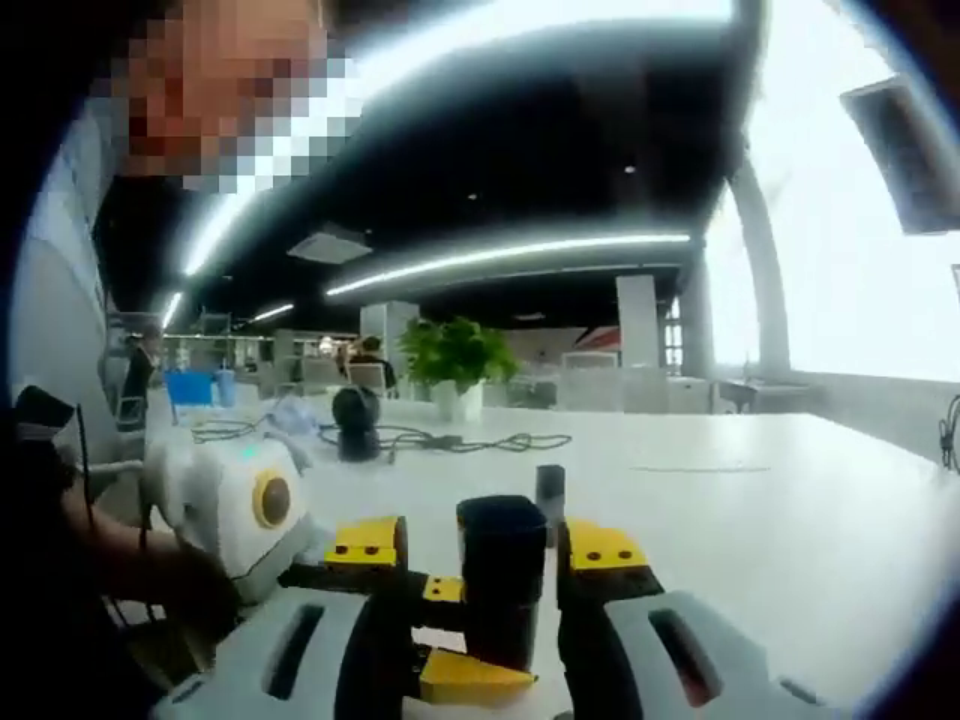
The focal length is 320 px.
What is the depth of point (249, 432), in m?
0.656
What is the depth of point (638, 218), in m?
3.305
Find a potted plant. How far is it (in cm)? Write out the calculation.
Position in the image: (455, 356)
Opposite edges: (426, 384), (494, 330)
Size in pixels = √((494 − 426)² + (384 − 330)²) = 87 px
Physical size ≈ 25.4 cm
Distance from the camera = focal length × physical size ÷ size in pixels = 320 × 25.4 ÷ 87 = 93.4 cm
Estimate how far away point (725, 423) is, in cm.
79.2
